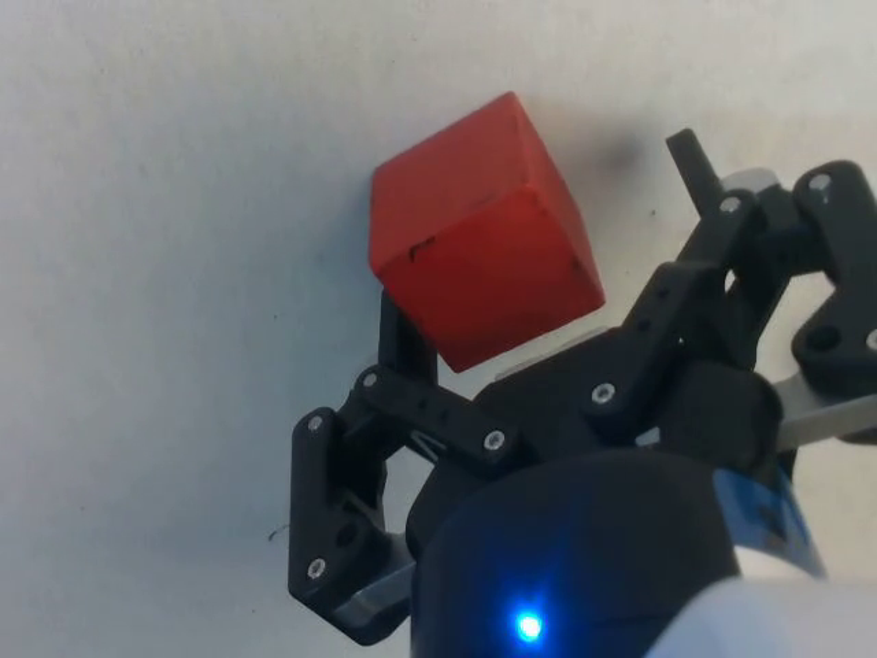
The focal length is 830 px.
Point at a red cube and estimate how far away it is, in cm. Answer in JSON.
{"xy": [480, 250], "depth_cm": 21.8}
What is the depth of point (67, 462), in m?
0.345
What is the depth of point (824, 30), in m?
0.235
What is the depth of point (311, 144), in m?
0.253
